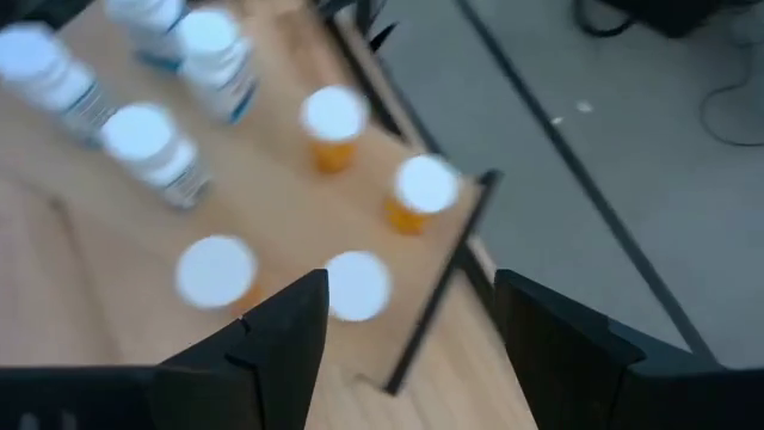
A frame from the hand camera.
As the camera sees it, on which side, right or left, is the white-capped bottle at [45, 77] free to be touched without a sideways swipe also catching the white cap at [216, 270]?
left

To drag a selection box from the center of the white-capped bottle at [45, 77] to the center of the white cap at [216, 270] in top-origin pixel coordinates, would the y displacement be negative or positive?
positive

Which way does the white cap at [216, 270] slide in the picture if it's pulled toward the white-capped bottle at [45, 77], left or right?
left

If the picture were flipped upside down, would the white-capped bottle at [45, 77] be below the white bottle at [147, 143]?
yes

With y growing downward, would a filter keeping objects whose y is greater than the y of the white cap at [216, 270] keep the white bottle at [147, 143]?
no

